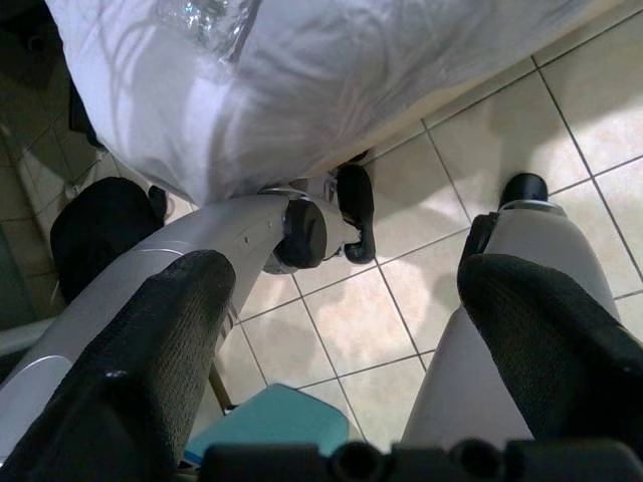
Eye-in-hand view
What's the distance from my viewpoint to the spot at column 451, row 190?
673 millimeters

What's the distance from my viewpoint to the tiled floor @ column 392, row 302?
765 millimeters

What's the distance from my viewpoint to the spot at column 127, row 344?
64 millimeters

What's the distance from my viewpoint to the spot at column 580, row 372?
64 millimeters

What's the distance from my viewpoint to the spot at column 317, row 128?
380 millimeters

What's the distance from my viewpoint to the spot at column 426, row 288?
730 millimeters

